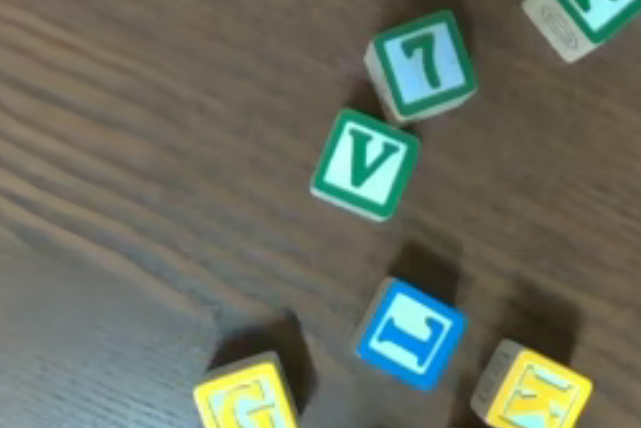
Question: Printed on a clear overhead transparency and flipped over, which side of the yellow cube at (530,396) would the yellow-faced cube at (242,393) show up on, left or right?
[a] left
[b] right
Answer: b

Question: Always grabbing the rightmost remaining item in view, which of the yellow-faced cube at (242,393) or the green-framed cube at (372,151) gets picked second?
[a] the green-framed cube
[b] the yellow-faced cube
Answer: b

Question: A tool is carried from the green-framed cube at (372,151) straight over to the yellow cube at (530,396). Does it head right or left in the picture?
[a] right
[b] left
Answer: a

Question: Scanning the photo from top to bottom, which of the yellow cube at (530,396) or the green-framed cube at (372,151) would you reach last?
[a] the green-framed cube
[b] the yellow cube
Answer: b

